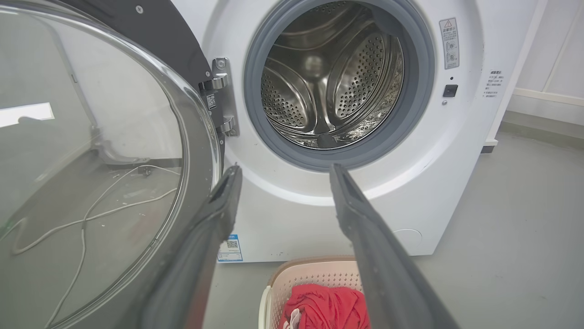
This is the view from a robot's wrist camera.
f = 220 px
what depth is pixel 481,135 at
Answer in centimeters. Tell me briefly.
In camera coordinates, pixel 481,135 has a depth of 43.2 cm.
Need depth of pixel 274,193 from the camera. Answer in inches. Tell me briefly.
In camera coordinates, pixel 274,193 has a depth of 19.7 in.
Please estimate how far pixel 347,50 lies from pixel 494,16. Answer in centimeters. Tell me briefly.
The distance of pixel 347,50 from pixel 494,16 is about 43.5 cm.
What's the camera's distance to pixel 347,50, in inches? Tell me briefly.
Pixel 347,50 sits 28.4 in from the camera.
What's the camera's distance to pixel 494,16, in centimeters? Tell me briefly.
Pixel 494,16 sits 32.8 cm from the camera.
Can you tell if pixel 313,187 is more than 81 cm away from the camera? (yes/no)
no
